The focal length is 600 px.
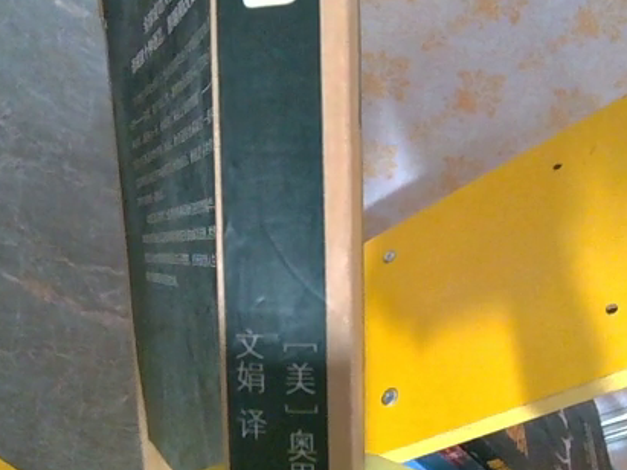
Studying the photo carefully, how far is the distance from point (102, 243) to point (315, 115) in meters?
0.392

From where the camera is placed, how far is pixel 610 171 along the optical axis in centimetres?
35.4

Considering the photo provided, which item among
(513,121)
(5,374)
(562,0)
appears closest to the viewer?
(5,374)

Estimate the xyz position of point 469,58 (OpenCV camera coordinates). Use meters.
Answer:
(0.146, -0.165, 0.574)

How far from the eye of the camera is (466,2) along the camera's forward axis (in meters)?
0.544

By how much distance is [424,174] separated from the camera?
2.152 feet

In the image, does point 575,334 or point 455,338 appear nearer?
point 575,334

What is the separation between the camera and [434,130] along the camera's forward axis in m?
0.623

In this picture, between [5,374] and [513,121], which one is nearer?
[5,374]

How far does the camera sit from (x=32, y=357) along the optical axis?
1.104 ft

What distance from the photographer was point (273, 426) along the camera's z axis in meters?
0.059

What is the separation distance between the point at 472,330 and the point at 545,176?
0.119 m

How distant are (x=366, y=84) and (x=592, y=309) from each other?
362 millimetres

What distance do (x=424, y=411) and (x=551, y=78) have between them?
388 mm

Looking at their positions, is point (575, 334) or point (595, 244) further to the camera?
point (595, 244)

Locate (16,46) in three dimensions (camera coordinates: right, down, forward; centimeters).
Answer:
(-22.1, -13.9, 44.7)

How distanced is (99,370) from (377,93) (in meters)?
0.380

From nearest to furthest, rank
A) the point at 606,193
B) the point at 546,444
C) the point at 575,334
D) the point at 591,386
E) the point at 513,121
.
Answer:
the point at 591,386
the point at 575,334
the point at 606,193
the point at 546,444
the point at 513,121

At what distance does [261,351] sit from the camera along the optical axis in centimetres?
5.9

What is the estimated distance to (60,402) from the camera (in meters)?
0.337

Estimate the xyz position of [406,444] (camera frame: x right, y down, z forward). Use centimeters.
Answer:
(5.1, 11.4, 32.1)

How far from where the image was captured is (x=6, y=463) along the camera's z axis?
0.974 ft

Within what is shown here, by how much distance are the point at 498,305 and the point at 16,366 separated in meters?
0.274
